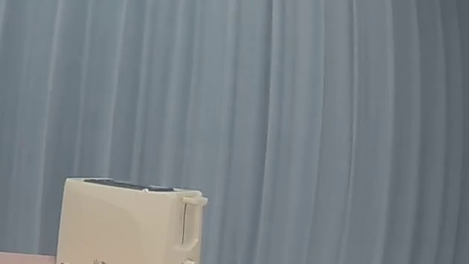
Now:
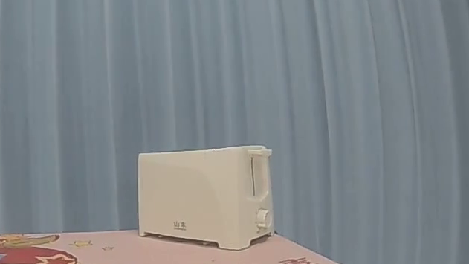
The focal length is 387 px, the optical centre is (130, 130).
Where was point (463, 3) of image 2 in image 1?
[416, 61]
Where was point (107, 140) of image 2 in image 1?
[38, 146]
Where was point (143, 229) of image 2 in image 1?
[61, 259]
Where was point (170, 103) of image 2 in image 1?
[109, 117]
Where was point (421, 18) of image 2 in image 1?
[373, 70]
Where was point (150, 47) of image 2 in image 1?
[98, 55]
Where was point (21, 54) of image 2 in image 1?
out of view
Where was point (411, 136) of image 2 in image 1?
[344, 183]
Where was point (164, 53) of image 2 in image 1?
[111, 65]
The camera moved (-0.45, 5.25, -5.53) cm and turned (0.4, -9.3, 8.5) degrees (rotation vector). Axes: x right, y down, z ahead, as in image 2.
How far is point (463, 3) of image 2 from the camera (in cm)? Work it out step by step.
Match in image 1: (416, 61)
Lens distortion: too large to triangulate
Depth ≈ 137.4 cm
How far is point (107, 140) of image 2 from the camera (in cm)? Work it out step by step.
Match in image 1: (38, 146)
Lens distortion: small
Corrected for the turn = (38, 146) rotated by (-0.4, 9.3, -8.5) degrees = (106, 157)
Shift in y = 157 - 140 = 17 px
Pixels from centre = 157 - 130 = 27 px
Depth = (focal length * move down - pixels from centre * move ahead) / shift = (387 * 5.25 - 27 * (-5.53)) / 17 = (2031.75 - (-149.31)) / 17 = 2181.06 / 17 = 128.3 cm
